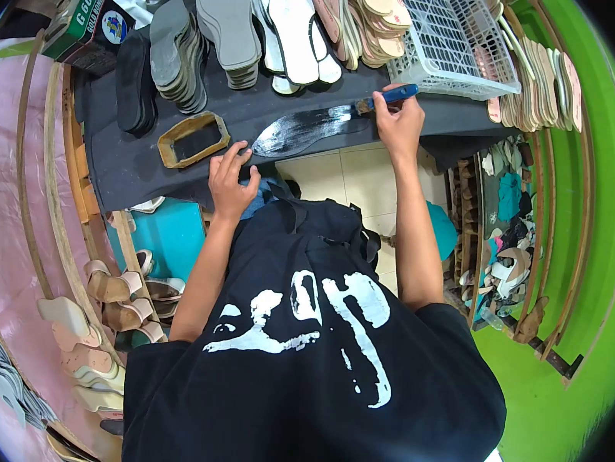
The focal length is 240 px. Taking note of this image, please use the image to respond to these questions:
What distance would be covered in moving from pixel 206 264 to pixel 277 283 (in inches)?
6.90

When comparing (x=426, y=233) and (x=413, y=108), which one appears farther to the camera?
(x=426, y=233)

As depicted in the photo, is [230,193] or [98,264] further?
[98,264]

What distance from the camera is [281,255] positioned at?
0.35 m

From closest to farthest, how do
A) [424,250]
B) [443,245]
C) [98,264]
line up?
[424,250]
[98,264]
[443,245]

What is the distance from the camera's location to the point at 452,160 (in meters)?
1.03

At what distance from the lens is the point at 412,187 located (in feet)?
1.18

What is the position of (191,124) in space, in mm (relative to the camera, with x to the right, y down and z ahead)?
(-217, -202, 378)

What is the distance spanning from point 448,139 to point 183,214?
3.943 ft

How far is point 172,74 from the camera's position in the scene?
27.1 centimetres

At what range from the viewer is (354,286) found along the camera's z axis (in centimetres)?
30.6

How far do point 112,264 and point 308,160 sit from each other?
1103mm

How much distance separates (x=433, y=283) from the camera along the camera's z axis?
348 mm

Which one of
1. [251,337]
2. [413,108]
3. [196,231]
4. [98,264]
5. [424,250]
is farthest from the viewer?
[196,231]

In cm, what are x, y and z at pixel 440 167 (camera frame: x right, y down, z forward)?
(77.8, -36.7, 118.7)

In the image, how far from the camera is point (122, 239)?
47.5 cm

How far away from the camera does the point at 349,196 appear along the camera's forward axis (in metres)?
1.32

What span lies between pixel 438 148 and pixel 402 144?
969 mm

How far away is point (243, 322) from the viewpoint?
10.15 inches

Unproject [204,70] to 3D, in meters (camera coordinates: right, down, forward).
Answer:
(-0.214, -0.346, 0.388)

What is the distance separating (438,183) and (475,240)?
48.2 cm

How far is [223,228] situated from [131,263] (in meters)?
0.32

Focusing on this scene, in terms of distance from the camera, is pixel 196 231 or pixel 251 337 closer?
pixel 251 337
